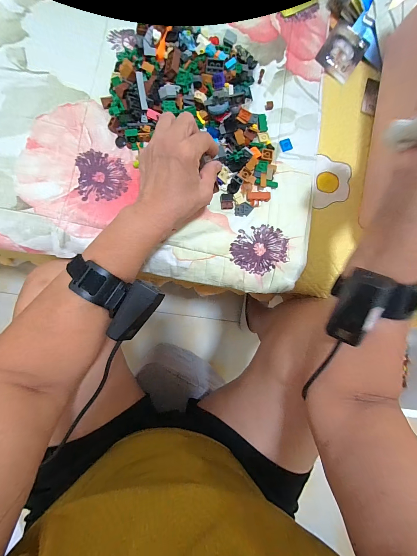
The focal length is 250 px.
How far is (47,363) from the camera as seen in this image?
23.7 cm

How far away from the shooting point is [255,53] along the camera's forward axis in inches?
14.31

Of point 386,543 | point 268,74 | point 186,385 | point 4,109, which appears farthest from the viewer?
point 186,385

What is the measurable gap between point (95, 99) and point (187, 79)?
12.7 centimetres

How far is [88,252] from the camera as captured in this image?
0.27 m

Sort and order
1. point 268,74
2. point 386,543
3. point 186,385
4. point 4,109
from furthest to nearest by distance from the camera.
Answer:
point 186,385 > point 268,74 > point 4,109 > point 386,543

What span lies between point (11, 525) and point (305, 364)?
307mm

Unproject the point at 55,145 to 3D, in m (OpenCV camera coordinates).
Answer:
(-0.202, -0.174, 0.332)

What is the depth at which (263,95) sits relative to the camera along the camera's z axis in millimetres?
368

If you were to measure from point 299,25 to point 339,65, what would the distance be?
0.273 feet

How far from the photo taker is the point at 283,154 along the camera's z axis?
1.191ft

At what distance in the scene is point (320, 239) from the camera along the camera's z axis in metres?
0.37

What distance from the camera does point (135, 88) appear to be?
33.2cm

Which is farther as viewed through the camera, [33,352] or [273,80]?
[273,80]

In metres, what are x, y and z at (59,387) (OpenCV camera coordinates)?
(-0.147, 0.108, 0.249)

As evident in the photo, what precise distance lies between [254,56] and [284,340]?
0.41m

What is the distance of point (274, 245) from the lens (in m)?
0.35

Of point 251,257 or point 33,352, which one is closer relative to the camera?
point 33,352

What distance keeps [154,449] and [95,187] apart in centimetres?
37.2

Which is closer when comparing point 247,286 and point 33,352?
point 33,352

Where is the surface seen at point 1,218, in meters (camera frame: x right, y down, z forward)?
(-0.268, -0.077, 0.325)

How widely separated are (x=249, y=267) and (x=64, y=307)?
232 millimetres

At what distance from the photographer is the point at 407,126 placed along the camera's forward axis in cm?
20.6
